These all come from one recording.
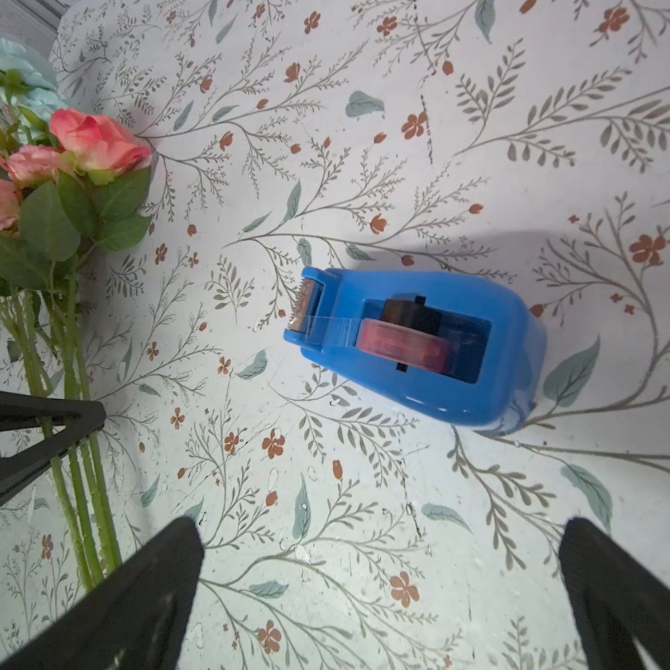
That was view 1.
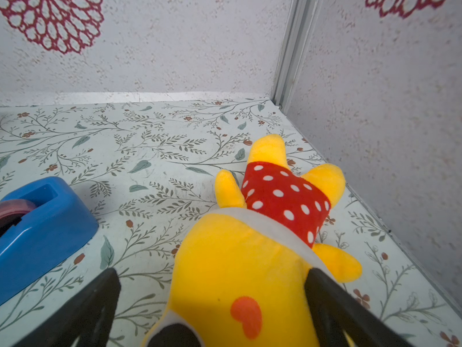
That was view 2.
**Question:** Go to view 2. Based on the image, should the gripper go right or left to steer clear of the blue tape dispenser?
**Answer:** Right

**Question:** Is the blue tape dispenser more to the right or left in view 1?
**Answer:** Right

